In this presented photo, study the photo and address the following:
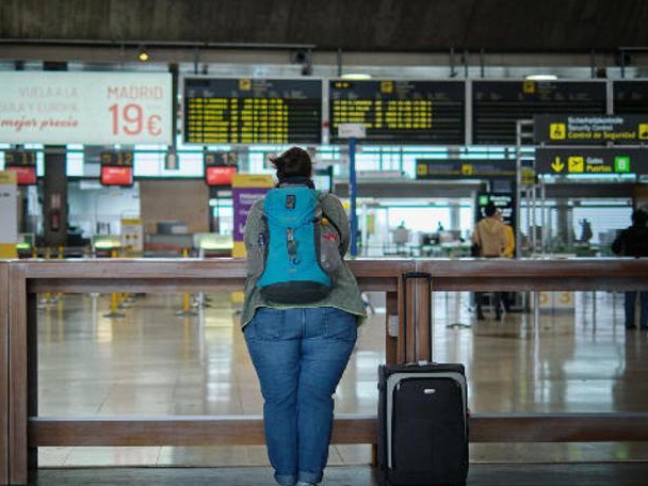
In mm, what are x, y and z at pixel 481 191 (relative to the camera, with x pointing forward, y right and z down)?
(17885, 2736, -900)

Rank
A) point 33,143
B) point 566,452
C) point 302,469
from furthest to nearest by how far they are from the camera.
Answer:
point 33,143
point 566,452
point 302,469

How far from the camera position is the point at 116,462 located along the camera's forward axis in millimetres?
4835

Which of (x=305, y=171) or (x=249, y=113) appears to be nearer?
(x=305, y=171)

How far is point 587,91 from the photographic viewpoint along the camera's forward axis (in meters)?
12.0

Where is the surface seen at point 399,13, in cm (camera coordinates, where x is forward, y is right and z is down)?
(1215, 89, -272)

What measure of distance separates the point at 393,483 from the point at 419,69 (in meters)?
10.6

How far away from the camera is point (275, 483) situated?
14.3 feet

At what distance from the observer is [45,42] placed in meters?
12.0

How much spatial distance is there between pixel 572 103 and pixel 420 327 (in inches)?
318

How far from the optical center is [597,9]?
12.3 meters

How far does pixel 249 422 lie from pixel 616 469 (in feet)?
5.58

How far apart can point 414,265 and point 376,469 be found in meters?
0.95

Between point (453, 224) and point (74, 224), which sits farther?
point (74, 224)

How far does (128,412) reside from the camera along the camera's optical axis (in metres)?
6.11

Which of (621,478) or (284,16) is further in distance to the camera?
(284,16)

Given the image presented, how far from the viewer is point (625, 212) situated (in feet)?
68.0

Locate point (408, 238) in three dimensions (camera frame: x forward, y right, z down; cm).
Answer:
(2078, 172, -10)

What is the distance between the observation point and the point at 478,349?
9.98m

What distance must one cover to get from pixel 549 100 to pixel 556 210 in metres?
7.29

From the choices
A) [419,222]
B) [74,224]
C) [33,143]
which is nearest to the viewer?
[33,143]

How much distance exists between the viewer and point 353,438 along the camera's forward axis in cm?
457

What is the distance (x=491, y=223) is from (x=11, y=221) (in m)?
6.83
